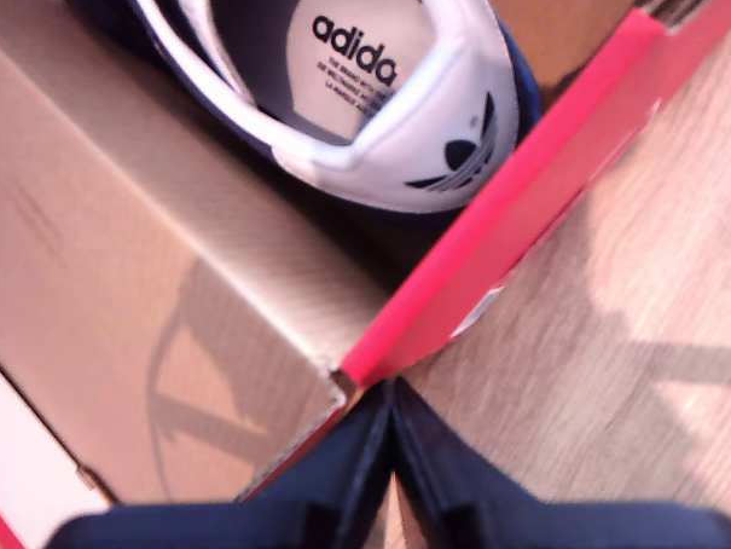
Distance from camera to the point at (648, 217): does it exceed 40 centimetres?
no

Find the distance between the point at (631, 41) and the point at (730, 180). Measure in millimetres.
Somewhere around 120 millimetres.

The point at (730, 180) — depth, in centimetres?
Roughly 17.6 centimetres.

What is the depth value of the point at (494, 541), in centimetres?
Around 5.3 centimetres.

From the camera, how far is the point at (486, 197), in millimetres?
The depth is 94 millimetres.

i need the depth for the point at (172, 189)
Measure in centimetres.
Looks like 14.3 centimetres.

